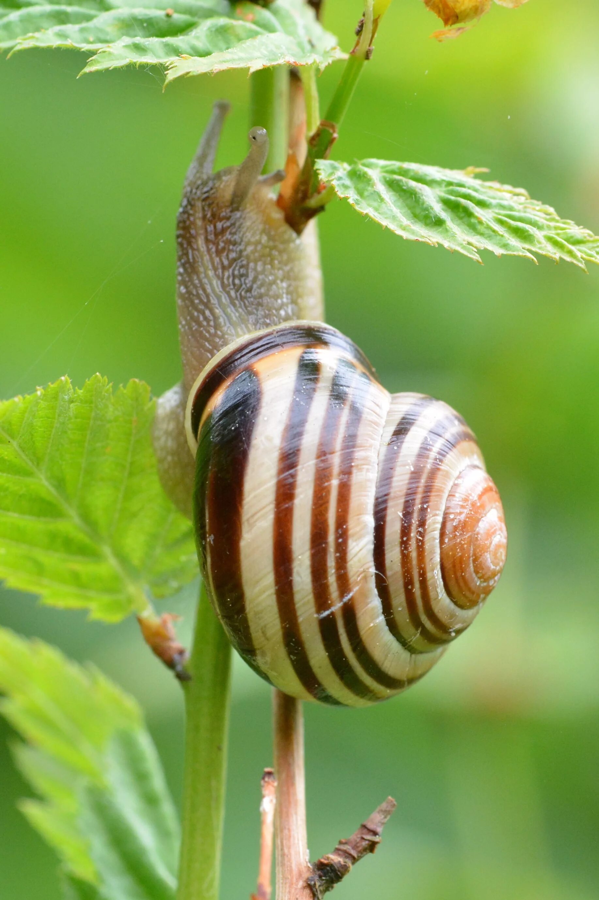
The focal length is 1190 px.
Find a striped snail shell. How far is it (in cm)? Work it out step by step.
Pixel: (336, 516)
Endpoints: (258, 332), (406, 686)
Size in the image = √((406 - 258)² + (686 - 332)²) = 384 px
Actual size ≈ 2.0 cm
Depth = focal length · actual size / size in the image = 1190 · 2.0 / 384 = 6.2 cm
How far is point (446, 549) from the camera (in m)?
0.064
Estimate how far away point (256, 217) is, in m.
0.070
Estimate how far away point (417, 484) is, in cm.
6.4
